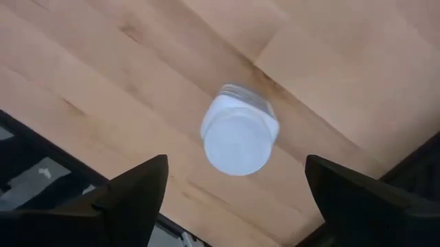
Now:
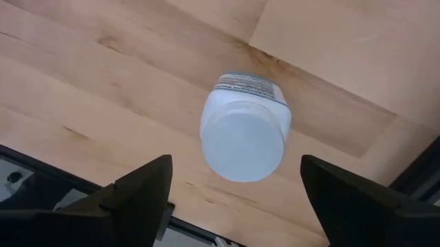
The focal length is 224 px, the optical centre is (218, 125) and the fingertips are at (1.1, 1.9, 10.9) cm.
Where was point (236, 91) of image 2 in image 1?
[239, 99]
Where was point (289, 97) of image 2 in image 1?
[277, 115]
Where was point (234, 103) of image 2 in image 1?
[238, 108]
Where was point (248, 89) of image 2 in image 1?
[249, 100]
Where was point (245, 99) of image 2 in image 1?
[248, 107]
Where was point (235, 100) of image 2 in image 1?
[239, 106]
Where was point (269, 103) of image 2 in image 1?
[265, 114]
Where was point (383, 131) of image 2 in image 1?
[346, 159]
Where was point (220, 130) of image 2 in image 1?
[224, 127]
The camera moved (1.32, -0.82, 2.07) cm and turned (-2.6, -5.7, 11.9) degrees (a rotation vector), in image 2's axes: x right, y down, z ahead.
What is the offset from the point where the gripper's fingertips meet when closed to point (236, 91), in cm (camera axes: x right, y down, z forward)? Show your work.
Match in image 1: (239, 99)
Lens distortion: small
Without the rotation = (239, 99) rotated by (2.6, 5.7, -11.9) degrees = (255, 82)
Shift in x = 255 - 236 = 19 px
Pixels from centre = 255 - 218 = 37 px
Depth = (focal length * move right - pixels from centre * move ahead) / shift = (224 * 1.32 - 37 * 2.07) / 19 = (295.68 - 76.59) / 19 = 219.09 / 19 = 11.5 cm
Right of the camera = (x - centre x) * depth / focal length = (236 - 218) * 11.5 / 224 = 0.9 cm
Down from the camera = (y - centre y) * depth / focal length = (91 - 125) * 11.5 / 224 = -1.7 cm
Offset = (right, down, depth) - fingertips = (0.9, -1.7, 11.5) - (1.1, 1.9, 10.9) = (-0.2, -3.6, 0.6) cm
Between the fingers? no
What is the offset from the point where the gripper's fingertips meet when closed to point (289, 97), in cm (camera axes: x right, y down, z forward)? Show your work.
Match in image 1: (277, 115)
Lens distortion: small
Without the rotation = (277, 115) rotated by (2.6, 5.7, -11.9) degrees = (297, 90)
Shift in x = 297 - 289 = 8 px, too small to triangulate
Depth by eye ≈ 16.9 cm
Right of the camera = (x - centre x) * depth / focal length = (289 - 218) * 16.9 / 224 = 5.4 cm
Down from the camera = (y - centre y) * depth / focal length = (97 - 125) * 16.9 / 224 = -2.1 cm
Offset = (right, down, depth) - fingertips = (5.4, -2.1, 16.9) - (1.1, 1.9, 10.9) = (4.3, -4.0, 6.0) cm
Between the fingers? no
